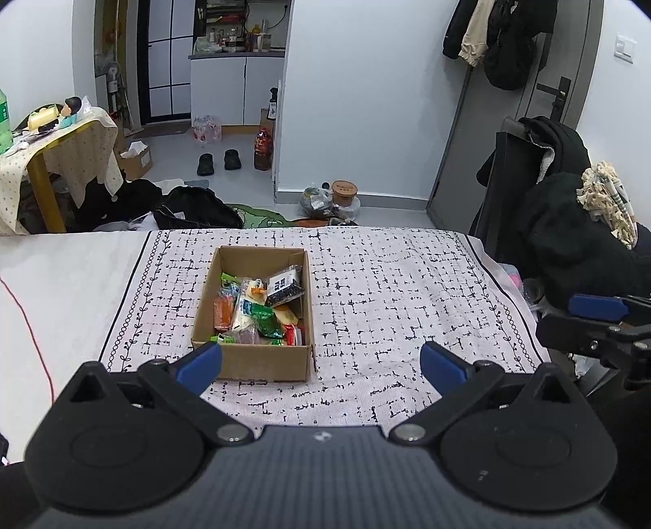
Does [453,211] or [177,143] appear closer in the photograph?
[453,211]

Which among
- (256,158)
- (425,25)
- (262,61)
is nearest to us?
(425,25)

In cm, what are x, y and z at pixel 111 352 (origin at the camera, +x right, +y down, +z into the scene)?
(-34.2, 13.1, 39.4)

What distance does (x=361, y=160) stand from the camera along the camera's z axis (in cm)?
155.1

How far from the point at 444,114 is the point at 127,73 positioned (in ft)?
9.78

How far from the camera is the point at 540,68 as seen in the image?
2.415 ft

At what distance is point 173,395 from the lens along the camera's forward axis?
0.07 m

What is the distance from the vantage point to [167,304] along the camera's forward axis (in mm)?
498

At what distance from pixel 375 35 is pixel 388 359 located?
1.38m

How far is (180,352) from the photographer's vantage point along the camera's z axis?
1.408ft

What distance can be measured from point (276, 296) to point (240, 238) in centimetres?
24.8

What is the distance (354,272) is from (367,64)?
1.14 meters

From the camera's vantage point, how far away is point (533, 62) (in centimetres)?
75.8

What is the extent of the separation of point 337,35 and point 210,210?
997 mm

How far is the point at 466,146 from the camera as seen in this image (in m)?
1.35

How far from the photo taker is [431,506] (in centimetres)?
3.7

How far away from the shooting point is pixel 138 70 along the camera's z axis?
7.055 ft

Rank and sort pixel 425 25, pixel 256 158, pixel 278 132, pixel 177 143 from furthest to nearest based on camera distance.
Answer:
pixel 177 143
pixel 256 158
pixel 278 132
pixel 425 25

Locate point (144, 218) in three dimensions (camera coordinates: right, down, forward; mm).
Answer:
(-797, -237, 1180)

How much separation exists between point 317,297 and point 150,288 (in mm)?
326

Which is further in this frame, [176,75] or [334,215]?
[176,75]

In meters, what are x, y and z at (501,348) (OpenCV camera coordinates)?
(0.339, 0.145, 0.485)
